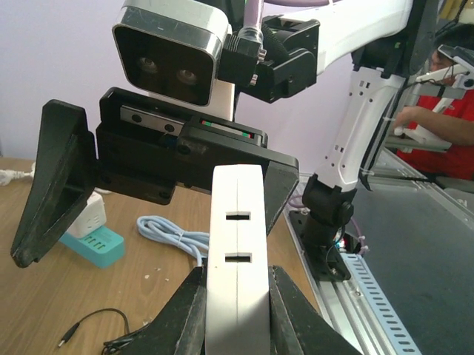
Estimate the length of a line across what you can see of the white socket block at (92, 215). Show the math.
Real size ≈ 6.8 cm
Endpoints: (78, 238), (102, 201)
Size in pixels = sqrt((102 - 78)^2 + (238 - 201)^2) = 44 px
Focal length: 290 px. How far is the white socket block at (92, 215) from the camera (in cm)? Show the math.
Distance = focal length * real size / size in pixels = 290 * 6.8 / 44 = 44.8 cm
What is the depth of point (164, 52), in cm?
11.4
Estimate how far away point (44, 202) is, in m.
0.129
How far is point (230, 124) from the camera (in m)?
0.175
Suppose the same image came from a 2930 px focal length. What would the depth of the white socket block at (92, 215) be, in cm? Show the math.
Distance = focal length * real size / size in pixels = 2930 * 6.8 / 44 = 452.8 cm
